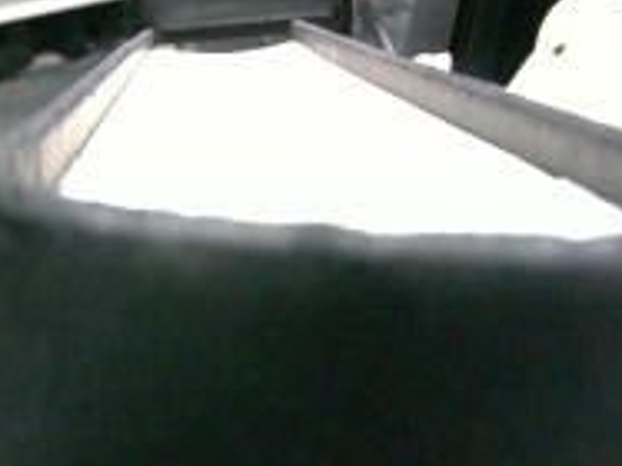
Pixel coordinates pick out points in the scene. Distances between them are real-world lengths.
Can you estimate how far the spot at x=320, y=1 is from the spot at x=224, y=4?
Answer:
around 0.19 meters
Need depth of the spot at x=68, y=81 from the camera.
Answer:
around 1.94 meters
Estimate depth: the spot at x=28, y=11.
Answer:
around 1.66 meters
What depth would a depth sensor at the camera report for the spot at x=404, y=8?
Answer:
around 2.00 meters
